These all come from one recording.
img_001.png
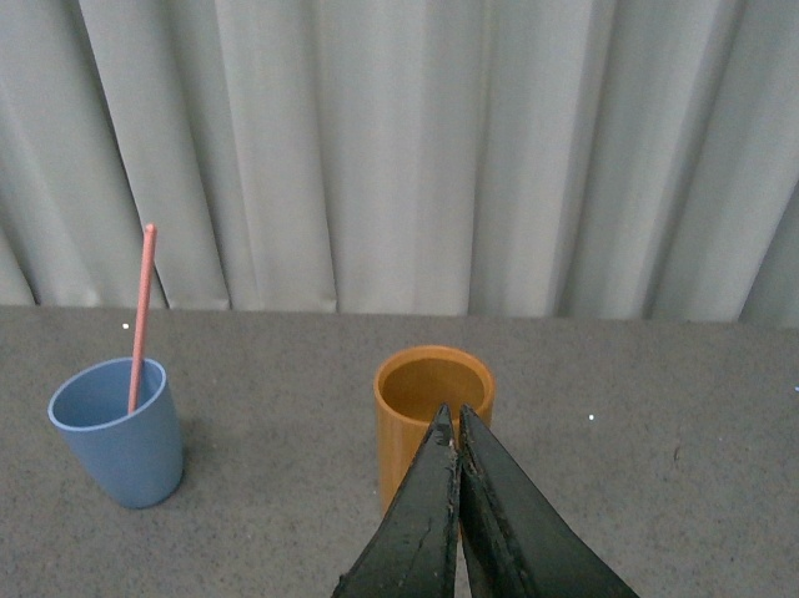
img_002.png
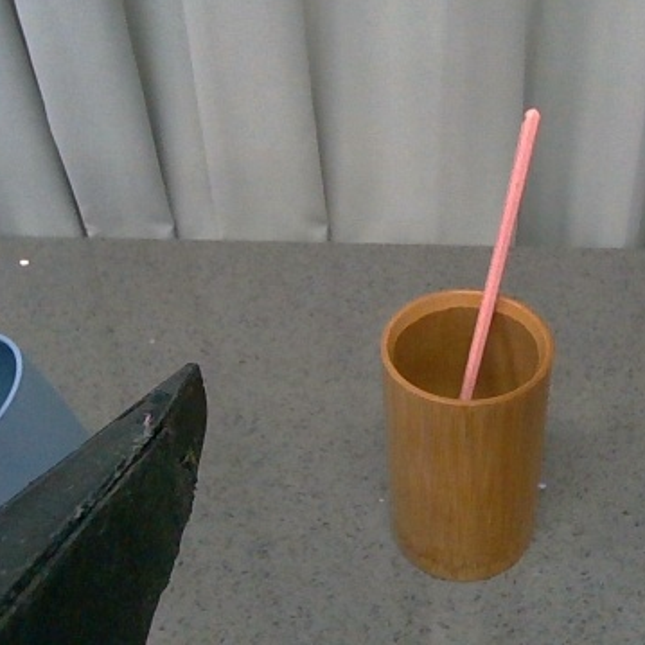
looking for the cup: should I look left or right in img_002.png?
right

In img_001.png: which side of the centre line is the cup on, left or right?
left

